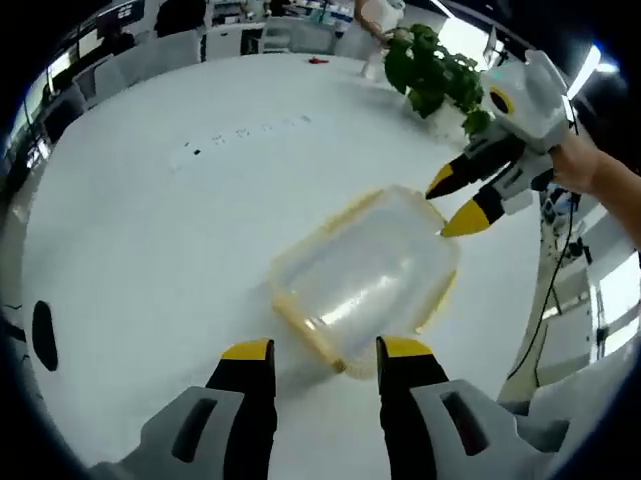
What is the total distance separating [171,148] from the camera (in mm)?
246

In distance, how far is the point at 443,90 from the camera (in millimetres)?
356

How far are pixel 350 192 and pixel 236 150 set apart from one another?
17.7 cm

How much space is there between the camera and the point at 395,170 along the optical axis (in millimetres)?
341

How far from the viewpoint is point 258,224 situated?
0.744ft

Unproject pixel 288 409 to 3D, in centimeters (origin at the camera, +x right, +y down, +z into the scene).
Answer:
(-3.3, 15.3, 14.6)

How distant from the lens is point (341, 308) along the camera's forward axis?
0.674ft

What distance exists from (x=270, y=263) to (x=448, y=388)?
0.189 meters

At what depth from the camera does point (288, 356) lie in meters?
0.172

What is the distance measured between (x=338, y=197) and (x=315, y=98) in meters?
0.308

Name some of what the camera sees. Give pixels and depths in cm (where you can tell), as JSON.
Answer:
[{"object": "potted plant", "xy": [433, 72]}, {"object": "clear plastic food container", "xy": [363, 278]}, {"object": "white table", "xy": [150, 230], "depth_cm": 18.5}]

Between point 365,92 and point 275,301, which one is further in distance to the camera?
point 365,92

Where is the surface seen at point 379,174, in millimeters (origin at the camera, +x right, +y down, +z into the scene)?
(85, -106, 322)

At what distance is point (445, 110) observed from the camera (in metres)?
0.393

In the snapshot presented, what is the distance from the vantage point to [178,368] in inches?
5.27

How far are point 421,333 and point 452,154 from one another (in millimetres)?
480

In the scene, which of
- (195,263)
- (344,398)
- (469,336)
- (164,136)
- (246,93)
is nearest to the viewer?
(344,398)

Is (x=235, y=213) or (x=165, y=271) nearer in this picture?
(x=165, y=271)
